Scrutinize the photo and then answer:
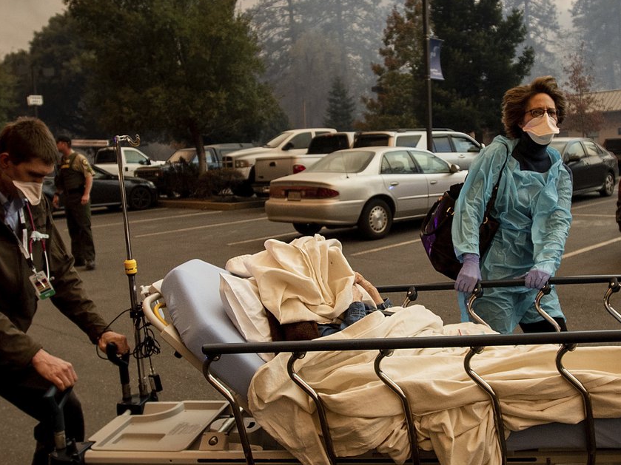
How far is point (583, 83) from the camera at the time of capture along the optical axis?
43.5 metres

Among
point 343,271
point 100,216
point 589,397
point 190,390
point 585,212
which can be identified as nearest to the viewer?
point 589,397

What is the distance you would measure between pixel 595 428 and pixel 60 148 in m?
10.9

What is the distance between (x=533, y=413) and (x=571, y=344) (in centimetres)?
25

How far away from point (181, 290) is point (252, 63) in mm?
22127

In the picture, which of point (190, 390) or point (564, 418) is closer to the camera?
point (564, 418)

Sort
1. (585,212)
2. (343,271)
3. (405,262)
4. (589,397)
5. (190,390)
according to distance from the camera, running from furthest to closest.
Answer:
(585,212) → (405,262) → (190,390) → (343,271) → (589,397)

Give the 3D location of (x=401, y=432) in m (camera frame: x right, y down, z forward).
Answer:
(0.30, 0.66, 2.54)

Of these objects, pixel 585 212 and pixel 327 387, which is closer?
pixel 327 387

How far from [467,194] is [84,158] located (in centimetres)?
848

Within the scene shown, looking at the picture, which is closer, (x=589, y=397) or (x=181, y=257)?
(x=589, y=397)

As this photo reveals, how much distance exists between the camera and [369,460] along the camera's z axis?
104 inches

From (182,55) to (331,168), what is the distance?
11.7 m

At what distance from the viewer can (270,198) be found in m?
14.0

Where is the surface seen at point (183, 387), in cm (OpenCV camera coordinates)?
(-90, 113, 579)

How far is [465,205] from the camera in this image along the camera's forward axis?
12.5ft

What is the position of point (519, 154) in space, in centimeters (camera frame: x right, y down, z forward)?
(105, -39, 382)

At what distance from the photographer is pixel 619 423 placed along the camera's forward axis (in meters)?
2.42

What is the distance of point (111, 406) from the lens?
548cm

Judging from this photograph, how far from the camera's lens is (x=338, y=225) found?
13065 mm

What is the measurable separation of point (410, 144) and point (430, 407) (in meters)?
15.7

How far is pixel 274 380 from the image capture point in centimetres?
263

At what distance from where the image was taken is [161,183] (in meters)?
24.3
